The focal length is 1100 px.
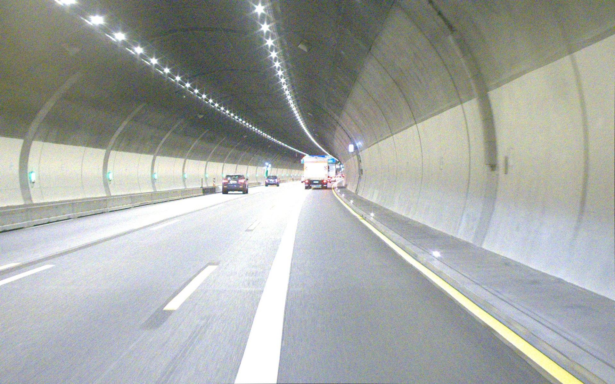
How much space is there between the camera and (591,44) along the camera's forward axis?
45.0 feet

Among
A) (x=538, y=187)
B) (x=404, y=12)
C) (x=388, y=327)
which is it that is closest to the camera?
(x=388, y=327)

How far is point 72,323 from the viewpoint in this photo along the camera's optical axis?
437 inches

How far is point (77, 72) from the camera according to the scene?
49.5 m

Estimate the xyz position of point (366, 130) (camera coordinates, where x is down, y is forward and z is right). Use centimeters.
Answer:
(-354, 6770, 375)

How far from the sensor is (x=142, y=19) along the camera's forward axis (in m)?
45.4

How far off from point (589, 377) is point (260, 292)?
21.6 feet

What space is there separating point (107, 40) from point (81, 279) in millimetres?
32580

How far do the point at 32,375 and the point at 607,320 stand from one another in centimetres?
558

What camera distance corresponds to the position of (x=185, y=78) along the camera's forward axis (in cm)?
6846

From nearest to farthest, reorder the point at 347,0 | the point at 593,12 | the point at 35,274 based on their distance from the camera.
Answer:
the point at 593,12, the point at 35,274, the point at 347,0

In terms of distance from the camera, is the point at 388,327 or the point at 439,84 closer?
the point at 388,327

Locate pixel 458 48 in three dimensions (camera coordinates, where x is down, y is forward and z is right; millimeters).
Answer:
(-2862, 22687, 3169)

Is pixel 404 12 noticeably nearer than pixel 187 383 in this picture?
No

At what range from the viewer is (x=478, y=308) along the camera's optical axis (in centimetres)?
1263

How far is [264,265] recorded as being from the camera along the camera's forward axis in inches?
711

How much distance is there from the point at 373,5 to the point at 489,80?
7.56 metres

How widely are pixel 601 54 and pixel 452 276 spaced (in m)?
4.30

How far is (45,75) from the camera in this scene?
4556 cm

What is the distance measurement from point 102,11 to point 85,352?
109ft

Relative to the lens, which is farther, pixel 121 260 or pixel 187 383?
pixel 121 260

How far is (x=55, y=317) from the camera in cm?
1159

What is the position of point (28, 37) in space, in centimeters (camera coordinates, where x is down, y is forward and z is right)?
(-534, 3912, -988)
